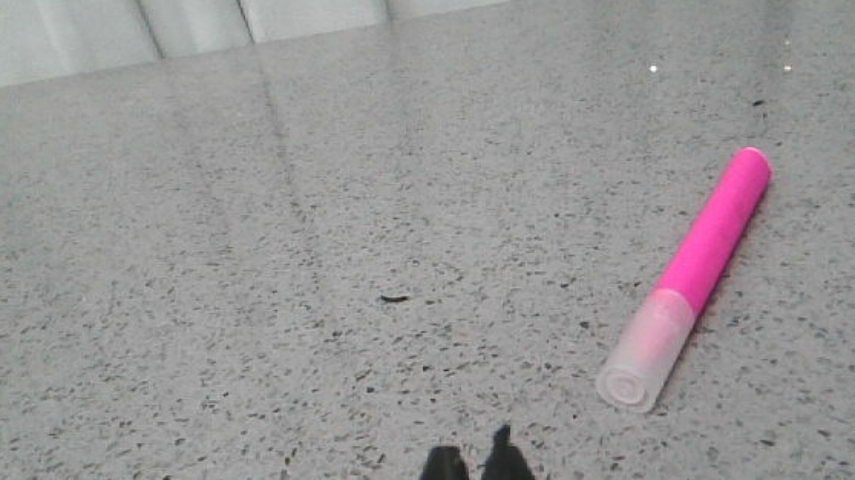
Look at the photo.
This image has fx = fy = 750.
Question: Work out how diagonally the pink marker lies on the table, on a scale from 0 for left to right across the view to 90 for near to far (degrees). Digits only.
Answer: 54

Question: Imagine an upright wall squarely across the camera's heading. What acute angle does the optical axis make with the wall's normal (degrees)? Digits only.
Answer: 29

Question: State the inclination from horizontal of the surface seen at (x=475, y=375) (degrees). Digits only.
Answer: 0

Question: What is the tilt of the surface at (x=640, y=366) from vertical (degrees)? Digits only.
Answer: 78

